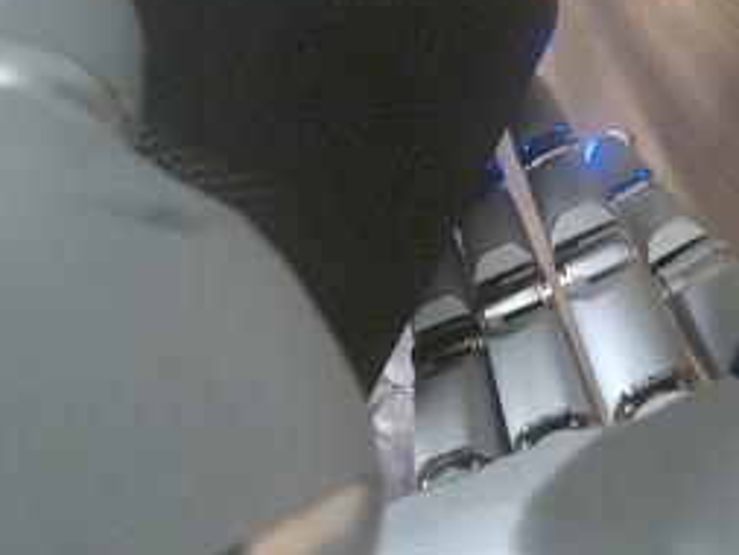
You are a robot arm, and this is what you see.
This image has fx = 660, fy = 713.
the spot at (696, 100) z-depth: 22 centimeters
camera-nearest of the spot at (255, 124) and the spot at (670, 144): the spot at (255, 124)
measured depth of the spot at (381, 208): 11 centimeters
distance camera to the spot at (276, 387): 6 centimeters
true distance the spot at (255, 124) to the spot at (276, 387): 6 centimeters
